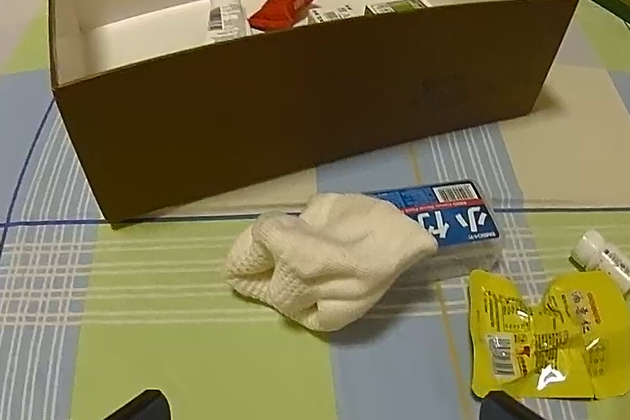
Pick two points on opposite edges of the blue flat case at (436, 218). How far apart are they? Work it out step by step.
Real size ≈ 5.8 cm
Edges: (431, 185), (445, 278)
Apparent size = √((445 − 431)² + (278 − 185)²) = 94 px
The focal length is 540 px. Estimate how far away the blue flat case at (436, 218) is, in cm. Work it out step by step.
Distance from the camera = focal length × real size ÷ apparent size = 540 × 5.8 ÷ 94 = 33.3 cm
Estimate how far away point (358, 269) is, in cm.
25.8
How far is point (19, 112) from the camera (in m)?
0.383
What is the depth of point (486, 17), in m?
0.300
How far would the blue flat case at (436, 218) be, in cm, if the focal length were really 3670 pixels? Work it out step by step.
Distance from the camera = focal length × real size ÷ apparent size = 3670 × 5.8 ÷ 94 = 226.4 cm
